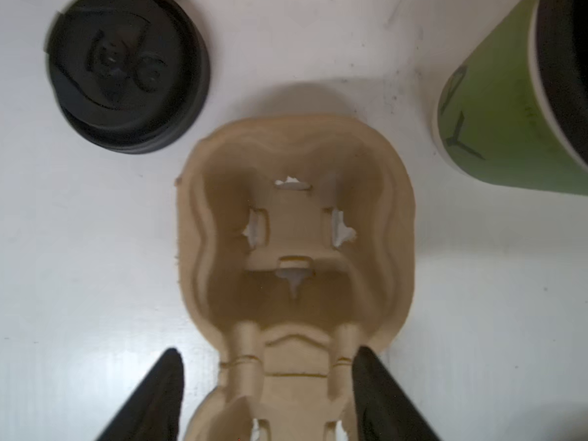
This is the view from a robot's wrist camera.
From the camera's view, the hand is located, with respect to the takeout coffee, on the left.
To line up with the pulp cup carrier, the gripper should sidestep right.
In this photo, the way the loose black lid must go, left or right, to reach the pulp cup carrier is right.
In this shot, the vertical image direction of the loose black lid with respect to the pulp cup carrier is up.
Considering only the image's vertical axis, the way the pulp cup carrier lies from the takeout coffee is down.
